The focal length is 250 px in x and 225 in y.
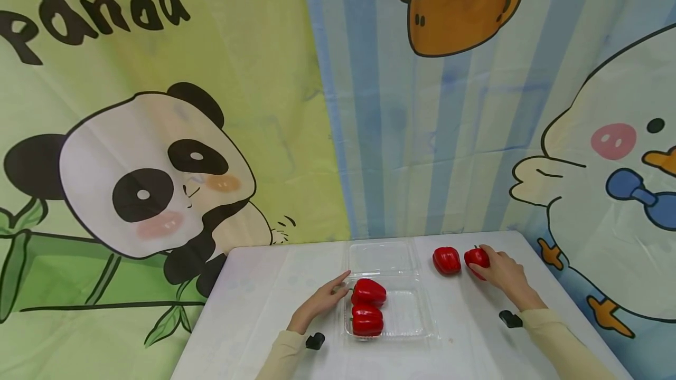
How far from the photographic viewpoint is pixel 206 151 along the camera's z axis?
649 mm

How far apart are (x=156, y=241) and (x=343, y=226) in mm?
507

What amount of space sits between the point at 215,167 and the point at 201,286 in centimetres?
41.0

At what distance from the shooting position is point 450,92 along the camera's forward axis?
1.749 ft

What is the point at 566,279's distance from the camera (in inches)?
26.42

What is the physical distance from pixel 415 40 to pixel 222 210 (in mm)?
727

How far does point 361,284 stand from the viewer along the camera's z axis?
65.6 centimetres

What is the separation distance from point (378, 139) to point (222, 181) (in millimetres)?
455

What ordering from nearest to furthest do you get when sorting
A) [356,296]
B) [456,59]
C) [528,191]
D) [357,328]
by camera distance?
1. [456,59]
2. [357,328]
3. [356,296]
4. [528,191]

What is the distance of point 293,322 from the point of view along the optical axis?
21.80 inches

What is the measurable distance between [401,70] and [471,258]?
55.1 centimetres

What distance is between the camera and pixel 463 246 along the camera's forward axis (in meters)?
0.76

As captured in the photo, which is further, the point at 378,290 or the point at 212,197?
the point at 212,197

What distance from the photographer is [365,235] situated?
2.794ft

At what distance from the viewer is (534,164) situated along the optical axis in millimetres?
664

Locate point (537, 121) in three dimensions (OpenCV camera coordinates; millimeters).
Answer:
(470, -183, 591)

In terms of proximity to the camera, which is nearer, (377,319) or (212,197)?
(377,319)

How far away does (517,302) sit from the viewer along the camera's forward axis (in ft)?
1.62

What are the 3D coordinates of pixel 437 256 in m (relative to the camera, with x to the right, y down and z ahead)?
(0.283, 0.214, 0.720)

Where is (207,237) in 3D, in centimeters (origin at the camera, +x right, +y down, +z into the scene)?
(-40.6, 15.8, 75.7)

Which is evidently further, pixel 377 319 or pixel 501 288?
pixel 377 319

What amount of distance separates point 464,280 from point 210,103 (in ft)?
2.67

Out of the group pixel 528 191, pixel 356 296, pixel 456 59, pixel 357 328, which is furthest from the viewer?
pixel 528 191
